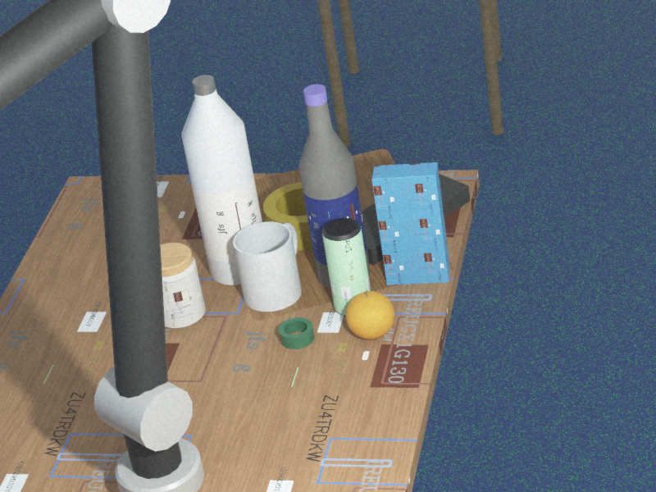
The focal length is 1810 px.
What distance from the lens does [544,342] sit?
3.731m

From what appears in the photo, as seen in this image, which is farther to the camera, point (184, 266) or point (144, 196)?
point (184, 266)

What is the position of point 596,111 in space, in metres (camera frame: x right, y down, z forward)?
(0.664, -0.334, 4.480)

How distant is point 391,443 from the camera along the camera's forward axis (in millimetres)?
2261

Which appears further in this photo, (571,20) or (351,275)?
(571,20)

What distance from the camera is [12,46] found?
1.880 m

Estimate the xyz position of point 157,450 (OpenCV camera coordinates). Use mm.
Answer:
(-204, 245, 2167)

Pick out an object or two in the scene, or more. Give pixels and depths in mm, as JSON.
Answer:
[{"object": "box", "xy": [411, 223], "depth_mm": 2484}, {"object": "mug", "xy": [268, 266], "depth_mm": 2491}]

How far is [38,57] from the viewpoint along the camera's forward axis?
74.34 inches

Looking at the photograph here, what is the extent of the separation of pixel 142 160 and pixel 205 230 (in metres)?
0.555

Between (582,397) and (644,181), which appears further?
(644,181)

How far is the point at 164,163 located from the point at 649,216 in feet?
4.076

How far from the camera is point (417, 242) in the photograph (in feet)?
8.204

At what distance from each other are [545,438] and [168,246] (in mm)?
1216

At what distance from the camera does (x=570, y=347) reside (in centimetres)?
370.6

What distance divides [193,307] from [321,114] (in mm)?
328

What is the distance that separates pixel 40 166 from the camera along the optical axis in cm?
462.6

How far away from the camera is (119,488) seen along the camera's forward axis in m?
2.232
